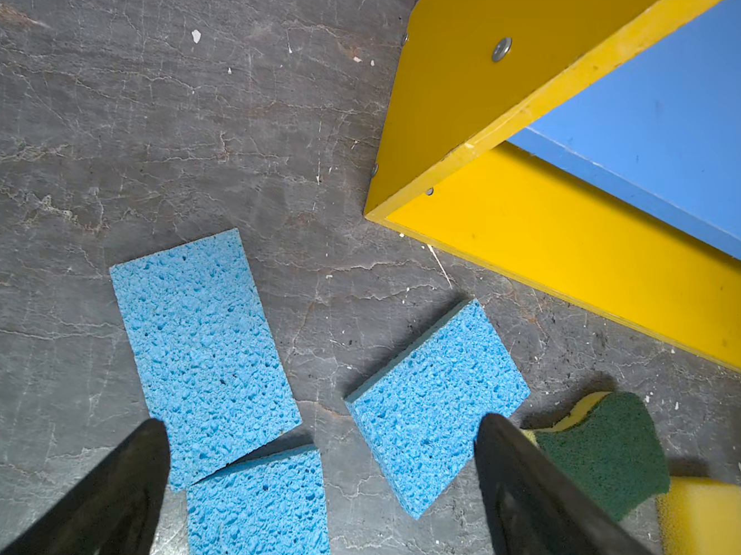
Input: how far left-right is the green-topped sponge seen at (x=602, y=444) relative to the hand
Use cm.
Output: right by 20.4 centimetres
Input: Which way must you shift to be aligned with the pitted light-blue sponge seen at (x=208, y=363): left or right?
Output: left
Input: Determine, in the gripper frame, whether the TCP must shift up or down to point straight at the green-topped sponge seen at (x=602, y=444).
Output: down
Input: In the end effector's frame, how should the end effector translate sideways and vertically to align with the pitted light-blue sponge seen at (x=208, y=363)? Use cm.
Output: left by 6.7 centimetres, then down by 7.3 centimetres
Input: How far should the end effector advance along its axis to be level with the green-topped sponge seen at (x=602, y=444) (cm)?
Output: about 11.7 centimetres
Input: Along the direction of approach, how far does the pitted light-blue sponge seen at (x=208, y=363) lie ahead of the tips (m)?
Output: about 0.098 metres
